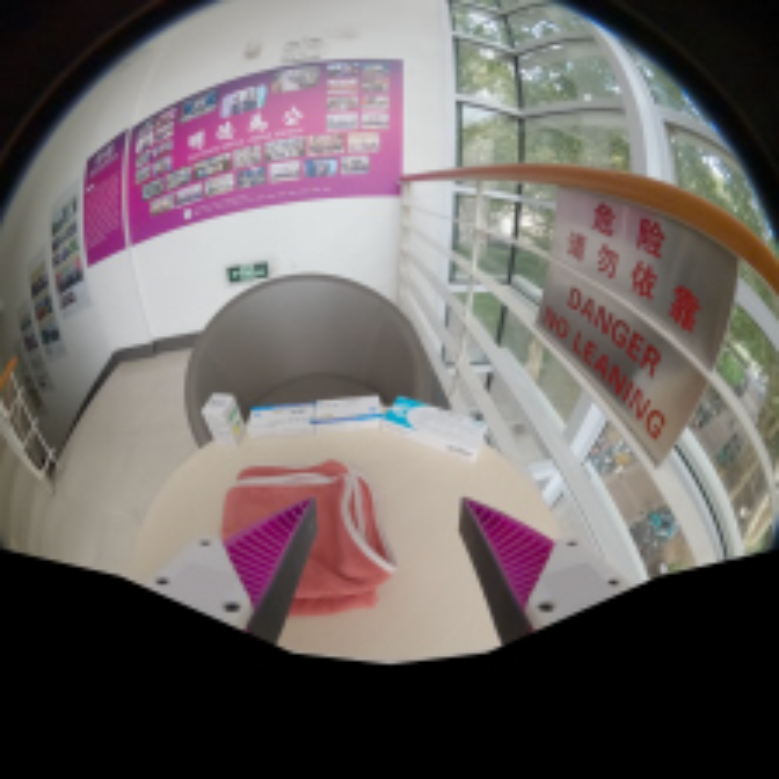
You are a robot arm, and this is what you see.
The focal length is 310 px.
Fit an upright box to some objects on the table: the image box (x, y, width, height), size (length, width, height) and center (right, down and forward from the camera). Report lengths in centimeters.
blue and white box: [383, 396, 104, 63]; [15.2, 6.0, 2.5]; [7.1, 6.3, 46.4] cm
small white box: [247, 403, 69, 35]; [11.4, 5.0, 2.0]; [-17.7, 5.5, 47.8] cm
small white box: [313, 396, 70, 35]; [10.9, 5.5, 2.2]; [-6.7, 4.1, 49.4] cm

